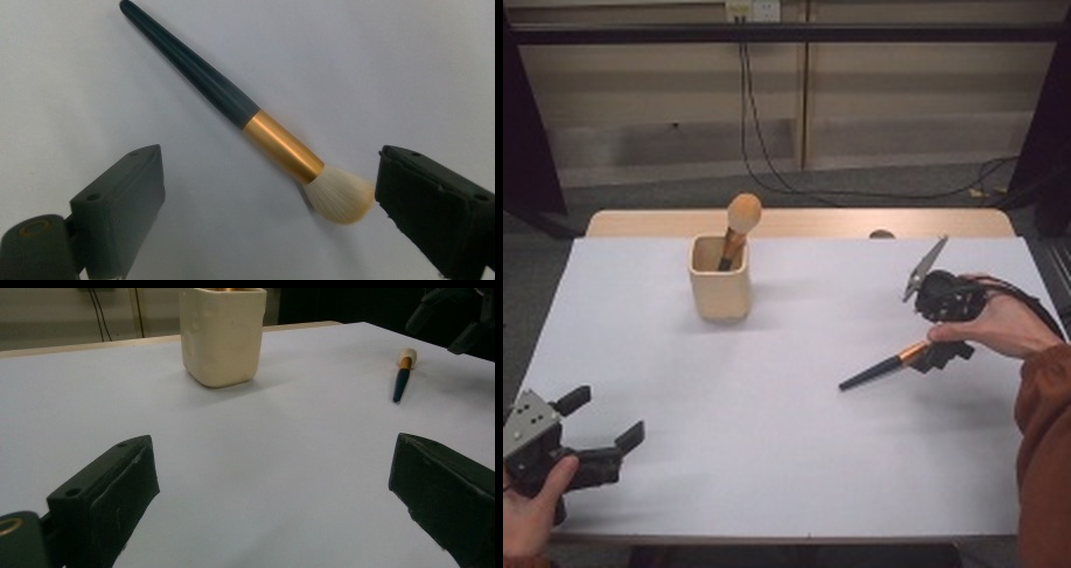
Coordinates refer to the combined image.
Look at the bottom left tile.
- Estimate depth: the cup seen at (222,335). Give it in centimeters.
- 27.0cm
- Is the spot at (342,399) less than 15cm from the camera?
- No
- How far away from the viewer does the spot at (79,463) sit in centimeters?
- 19.7cm
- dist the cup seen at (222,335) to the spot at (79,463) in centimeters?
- 18.0cm
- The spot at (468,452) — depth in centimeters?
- 25.5cm
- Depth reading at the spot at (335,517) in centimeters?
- 18.0cm
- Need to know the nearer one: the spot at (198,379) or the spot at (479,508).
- The spot at (479,508)
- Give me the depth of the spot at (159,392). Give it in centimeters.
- 29.6cm
